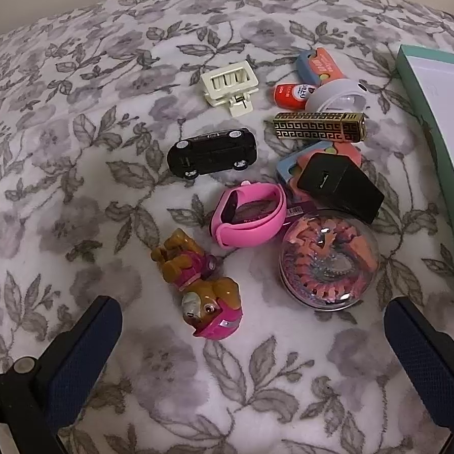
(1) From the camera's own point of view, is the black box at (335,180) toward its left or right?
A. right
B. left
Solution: A
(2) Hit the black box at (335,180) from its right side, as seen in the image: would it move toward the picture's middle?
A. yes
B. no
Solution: A
